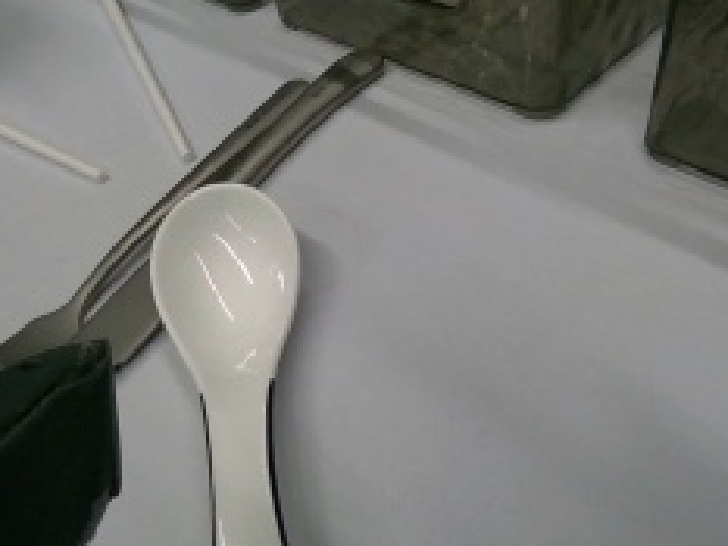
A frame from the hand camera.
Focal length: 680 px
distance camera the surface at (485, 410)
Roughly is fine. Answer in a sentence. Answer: The surface at (485, 410) appears at a camera distance of 16 cm.
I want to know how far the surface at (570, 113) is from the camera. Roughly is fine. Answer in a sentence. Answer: Looking through the camera, the surface at (570, 113) is about 24 cm away.
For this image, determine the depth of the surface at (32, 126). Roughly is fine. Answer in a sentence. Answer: The range from the camera to the surface at (32, 126) is 29 cm.
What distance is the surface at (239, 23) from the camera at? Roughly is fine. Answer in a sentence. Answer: The surface at (239, 23) has a depth from the camera of 33 cm.
